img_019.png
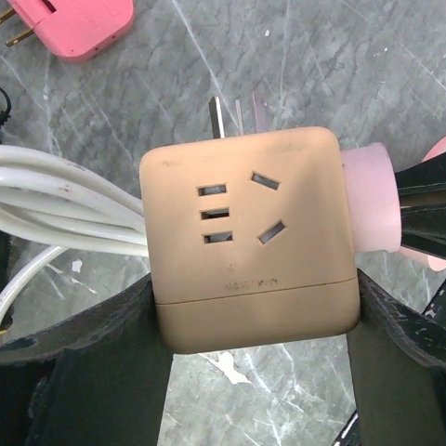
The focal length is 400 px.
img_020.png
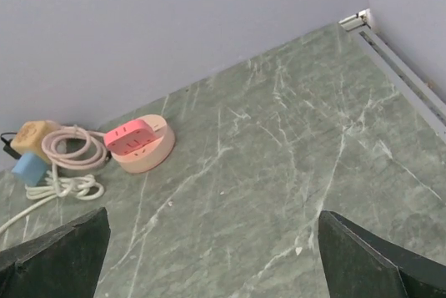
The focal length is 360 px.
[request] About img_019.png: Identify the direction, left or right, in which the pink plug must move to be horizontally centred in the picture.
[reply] Left
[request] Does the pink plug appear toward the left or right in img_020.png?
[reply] Left
